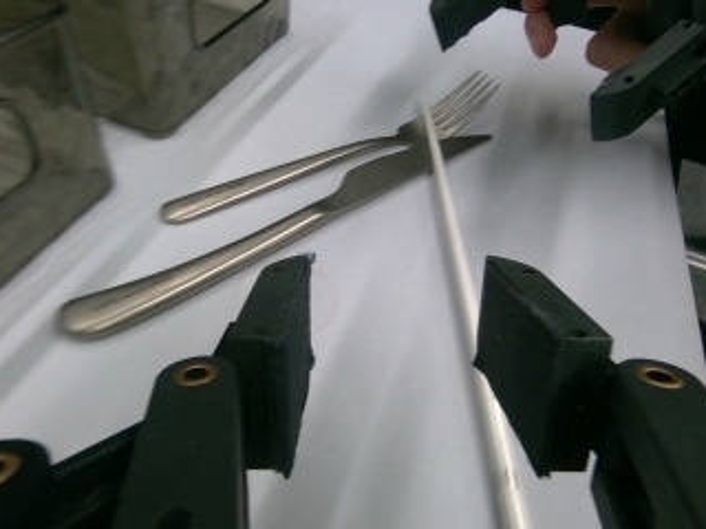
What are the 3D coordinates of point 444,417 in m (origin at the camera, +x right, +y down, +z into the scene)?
(0.032, 0.053, 0.166)

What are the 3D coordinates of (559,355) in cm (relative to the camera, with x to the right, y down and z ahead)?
(3.1, 1.4, 7.1)

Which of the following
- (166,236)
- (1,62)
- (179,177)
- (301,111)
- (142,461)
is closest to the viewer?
(142,461)

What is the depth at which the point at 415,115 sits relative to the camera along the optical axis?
280 mm

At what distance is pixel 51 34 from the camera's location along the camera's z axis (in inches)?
6.05

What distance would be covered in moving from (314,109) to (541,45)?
0.400 feet

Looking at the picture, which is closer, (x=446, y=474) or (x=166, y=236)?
(x=446, y=474)

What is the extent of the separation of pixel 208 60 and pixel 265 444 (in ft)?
0.74

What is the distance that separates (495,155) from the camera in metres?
0.27

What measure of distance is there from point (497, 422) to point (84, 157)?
0.18 m

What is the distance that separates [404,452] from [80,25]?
0.21m

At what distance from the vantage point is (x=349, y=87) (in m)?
0.29

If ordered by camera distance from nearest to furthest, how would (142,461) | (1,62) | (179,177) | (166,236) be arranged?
(142,461) < (1,62) < (166,236) < (179,177)

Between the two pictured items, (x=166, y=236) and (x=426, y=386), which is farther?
(x=166, y=236)

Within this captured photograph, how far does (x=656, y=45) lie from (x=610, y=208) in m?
0.10

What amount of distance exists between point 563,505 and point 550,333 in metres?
0.11

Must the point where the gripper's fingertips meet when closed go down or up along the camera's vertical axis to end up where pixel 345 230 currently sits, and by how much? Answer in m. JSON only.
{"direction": "up", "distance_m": 0.023}

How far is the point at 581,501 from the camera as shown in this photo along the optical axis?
0.504 feet

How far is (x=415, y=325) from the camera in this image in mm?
188

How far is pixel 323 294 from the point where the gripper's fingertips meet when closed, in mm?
81

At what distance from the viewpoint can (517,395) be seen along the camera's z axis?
0.08 metres

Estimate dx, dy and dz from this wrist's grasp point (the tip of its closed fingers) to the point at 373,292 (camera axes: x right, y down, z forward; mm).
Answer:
(-2, 4, 82)

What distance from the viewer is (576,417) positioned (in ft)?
0.24

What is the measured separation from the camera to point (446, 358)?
0.18 metres

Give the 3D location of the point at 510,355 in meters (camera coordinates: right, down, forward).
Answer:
(0.028, 0.016, 0.086)

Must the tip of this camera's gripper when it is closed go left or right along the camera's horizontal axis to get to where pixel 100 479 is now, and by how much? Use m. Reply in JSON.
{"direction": "left", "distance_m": 0.042}

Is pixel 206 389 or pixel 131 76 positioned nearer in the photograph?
pixel 206 389
